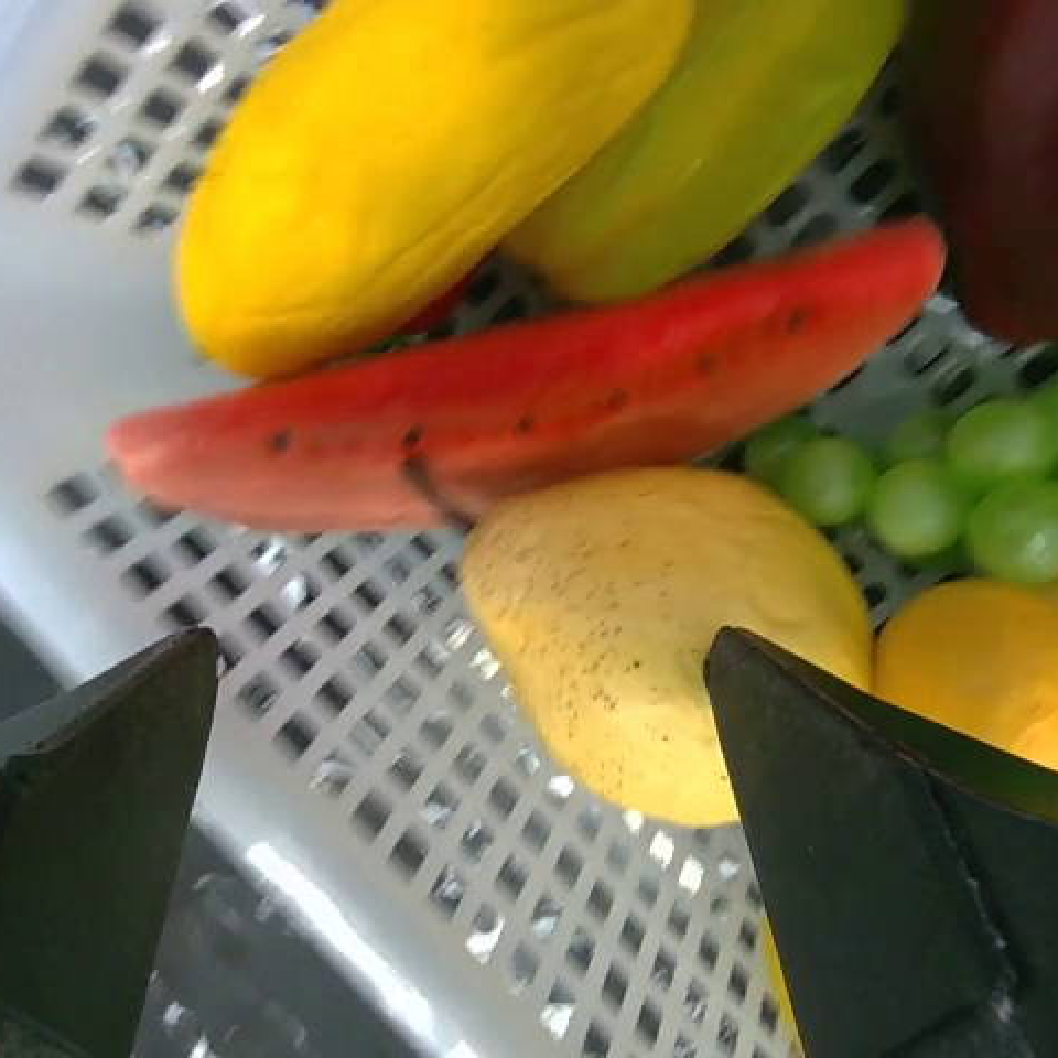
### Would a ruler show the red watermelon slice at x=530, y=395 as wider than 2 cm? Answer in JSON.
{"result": true}

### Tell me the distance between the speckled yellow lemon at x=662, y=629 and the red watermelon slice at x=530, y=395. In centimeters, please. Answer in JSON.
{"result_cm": 4.8}

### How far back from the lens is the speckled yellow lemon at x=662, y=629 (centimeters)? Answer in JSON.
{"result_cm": 15.3}

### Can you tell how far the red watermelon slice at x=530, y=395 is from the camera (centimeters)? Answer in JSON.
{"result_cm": 15.9}

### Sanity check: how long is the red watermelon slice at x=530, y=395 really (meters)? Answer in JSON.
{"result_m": 0.145}

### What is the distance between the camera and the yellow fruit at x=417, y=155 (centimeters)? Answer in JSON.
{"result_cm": 13.1}

